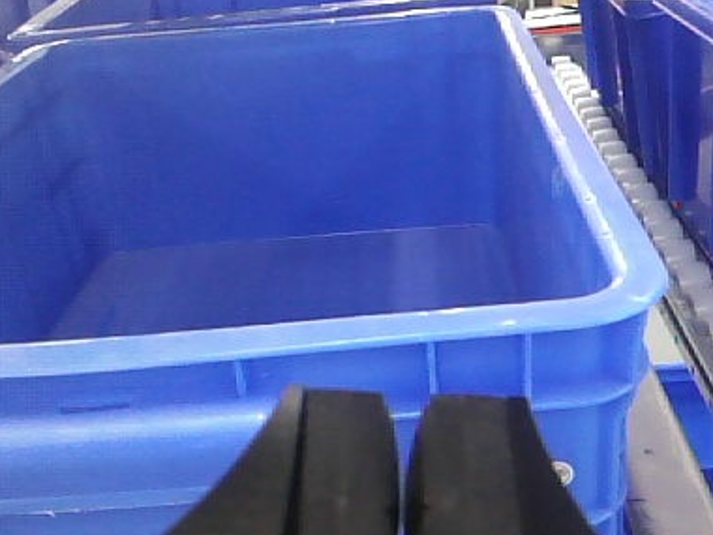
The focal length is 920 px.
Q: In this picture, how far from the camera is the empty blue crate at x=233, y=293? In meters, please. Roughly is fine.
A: 0.62 meters
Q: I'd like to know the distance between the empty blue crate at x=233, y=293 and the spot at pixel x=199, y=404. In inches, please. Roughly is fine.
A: 14 inches
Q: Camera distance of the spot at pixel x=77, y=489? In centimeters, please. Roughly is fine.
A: 26 centimeters
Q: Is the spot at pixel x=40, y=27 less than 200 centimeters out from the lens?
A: yep
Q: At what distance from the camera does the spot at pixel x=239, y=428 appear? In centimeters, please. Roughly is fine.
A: 25 centimeters
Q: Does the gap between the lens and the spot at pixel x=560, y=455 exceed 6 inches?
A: yep
